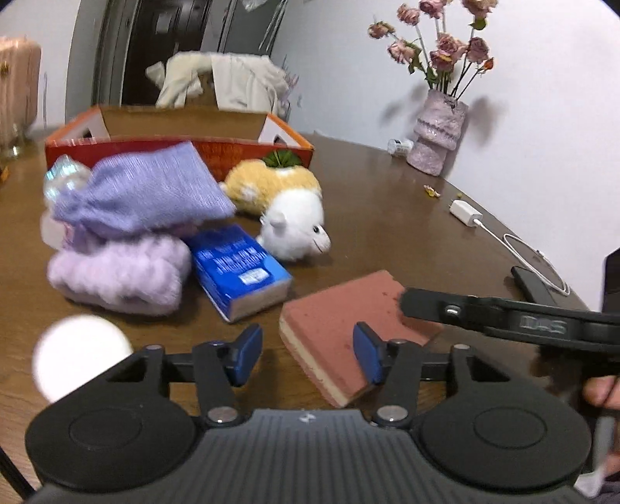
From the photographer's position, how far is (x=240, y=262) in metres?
0.206

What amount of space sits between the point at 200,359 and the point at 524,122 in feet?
2.698

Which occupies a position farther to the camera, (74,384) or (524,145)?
(524,145)

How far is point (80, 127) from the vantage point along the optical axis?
28.1 centimetres

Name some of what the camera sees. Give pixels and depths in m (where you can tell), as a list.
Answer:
- sponge (351, 322)
- blue tissue pack (240, 268): 0.202 m

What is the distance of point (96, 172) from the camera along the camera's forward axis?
0.163 metres

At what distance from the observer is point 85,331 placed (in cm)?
11.7

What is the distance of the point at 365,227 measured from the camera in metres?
0.365

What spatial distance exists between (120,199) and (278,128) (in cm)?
34.8

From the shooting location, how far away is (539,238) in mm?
532

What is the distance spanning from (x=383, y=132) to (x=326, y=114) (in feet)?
1.793

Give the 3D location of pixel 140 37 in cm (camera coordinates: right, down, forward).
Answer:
(-253.7, -333.4, 280.5)

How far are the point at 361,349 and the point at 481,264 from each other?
0.338 meters

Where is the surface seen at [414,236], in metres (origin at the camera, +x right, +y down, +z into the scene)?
(0.145, -0.031, 0.385)

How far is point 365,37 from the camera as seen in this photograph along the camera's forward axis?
108.7cm

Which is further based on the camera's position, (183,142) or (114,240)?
(183,142)

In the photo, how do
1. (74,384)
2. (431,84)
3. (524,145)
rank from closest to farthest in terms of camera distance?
1. (74,384)
2. (524,145)
3. (431,84)

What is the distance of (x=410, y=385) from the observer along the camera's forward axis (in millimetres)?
73
